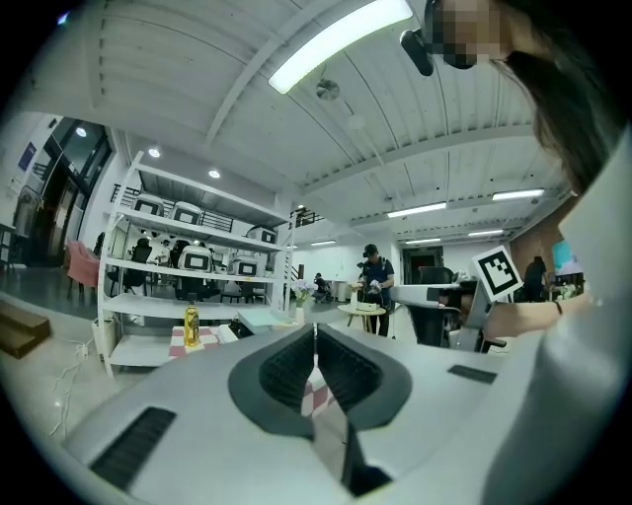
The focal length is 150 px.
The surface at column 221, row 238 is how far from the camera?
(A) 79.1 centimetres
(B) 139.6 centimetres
(B) 139.6 centimetres
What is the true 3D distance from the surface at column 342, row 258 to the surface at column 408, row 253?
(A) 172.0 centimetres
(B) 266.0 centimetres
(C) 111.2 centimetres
(B) 266.0 centimetres
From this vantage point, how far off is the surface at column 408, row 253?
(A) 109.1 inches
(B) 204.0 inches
(B) 204.0 inches
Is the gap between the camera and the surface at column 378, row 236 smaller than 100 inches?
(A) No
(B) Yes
(A) No
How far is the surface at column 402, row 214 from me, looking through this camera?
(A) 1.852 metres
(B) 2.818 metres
(B) 2.818 metres
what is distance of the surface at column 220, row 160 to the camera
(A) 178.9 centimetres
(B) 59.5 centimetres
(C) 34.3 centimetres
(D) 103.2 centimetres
(A) 178.9 centimetres
